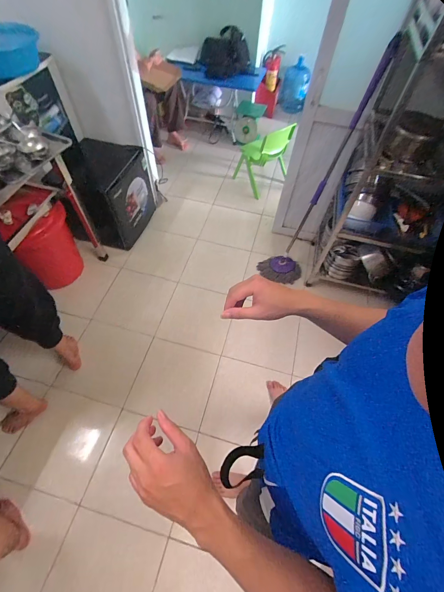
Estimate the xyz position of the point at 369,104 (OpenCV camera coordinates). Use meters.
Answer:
(0.703, -0.913, 1.324)

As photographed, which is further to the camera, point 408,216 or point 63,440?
point 408,216

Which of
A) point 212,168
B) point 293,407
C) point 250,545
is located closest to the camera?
point 250,545

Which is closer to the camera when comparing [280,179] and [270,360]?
[270,360]

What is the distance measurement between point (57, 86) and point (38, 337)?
1355 mm

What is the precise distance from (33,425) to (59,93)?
5.700 feet

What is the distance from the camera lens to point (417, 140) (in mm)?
1151

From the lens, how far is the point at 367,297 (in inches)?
68.34

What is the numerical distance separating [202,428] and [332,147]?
1.70 meters

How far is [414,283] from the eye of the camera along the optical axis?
5.285 ft

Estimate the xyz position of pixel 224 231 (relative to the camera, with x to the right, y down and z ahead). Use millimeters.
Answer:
(15, -470, 2035)

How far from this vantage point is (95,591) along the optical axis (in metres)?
1.04

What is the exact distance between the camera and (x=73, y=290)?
1730 mm

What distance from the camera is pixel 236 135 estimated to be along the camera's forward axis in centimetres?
251.9

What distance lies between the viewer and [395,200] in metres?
1.42

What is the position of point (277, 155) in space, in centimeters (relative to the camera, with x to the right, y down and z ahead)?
(44.9, -114.5, 225.4)

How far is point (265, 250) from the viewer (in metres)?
1.99

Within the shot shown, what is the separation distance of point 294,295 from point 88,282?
1.67m

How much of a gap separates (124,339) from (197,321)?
1.391ft

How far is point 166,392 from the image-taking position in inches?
56.54

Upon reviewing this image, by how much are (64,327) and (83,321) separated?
10.1cm

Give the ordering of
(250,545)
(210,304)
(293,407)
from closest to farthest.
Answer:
1. (250,545)
2. (293,407)
3. (210,304)

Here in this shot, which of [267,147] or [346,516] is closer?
[346,516]
